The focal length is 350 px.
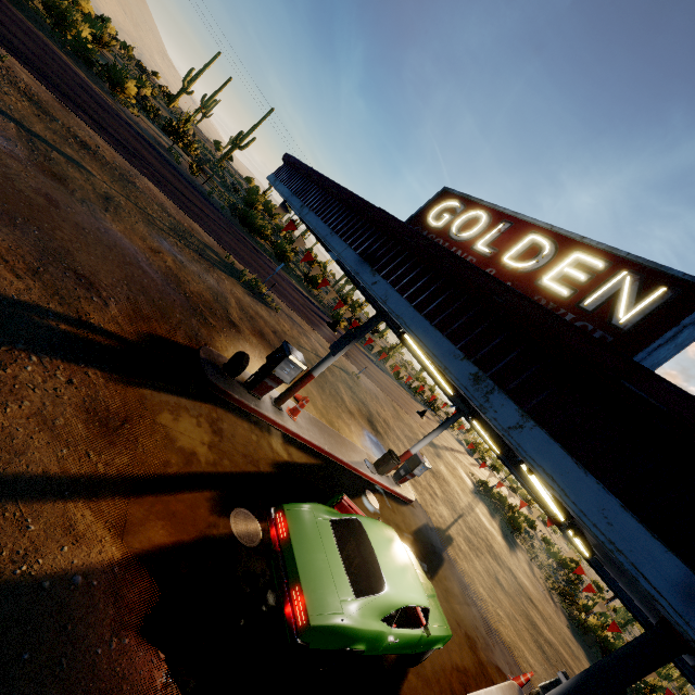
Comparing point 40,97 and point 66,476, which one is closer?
point 66,476

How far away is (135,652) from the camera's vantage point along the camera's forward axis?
3398 mm

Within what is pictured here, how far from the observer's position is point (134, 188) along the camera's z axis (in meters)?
12.6

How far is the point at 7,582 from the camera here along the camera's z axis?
9.79ft

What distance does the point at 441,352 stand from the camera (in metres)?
2.77

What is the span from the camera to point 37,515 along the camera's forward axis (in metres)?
3.52

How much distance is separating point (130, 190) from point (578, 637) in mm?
36988

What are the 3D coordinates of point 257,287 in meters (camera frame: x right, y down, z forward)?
(-4.41, -2.96, 17.09)

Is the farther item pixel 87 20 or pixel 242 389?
pixel 87 20

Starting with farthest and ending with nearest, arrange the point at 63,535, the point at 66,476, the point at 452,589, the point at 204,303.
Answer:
1. the point at 452,589
2. the point at 204,303
3. the point at 66,476
4. the point at 63,535

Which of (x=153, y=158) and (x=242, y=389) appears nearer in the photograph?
(x=242, y=389)

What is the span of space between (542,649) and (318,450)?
1492 cm

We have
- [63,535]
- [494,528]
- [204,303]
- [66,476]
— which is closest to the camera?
[63,535]

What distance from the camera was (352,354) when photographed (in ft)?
90.4

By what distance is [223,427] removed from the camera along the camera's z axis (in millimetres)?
7230

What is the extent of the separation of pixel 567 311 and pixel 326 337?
63.0ft

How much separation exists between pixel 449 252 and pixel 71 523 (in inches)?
190

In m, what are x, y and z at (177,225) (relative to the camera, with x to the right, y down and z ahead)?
(-6.75, -4.85, 13.80)

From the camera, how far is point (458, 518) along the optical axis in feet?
64.9

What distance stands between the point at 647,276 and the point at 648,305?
45cm

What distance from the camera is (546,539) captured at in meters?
52.2

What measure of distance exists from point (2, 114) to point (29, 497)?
33.8 feet

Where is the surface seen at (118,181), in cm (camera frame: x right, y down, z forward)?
(-778, -564, 1183)
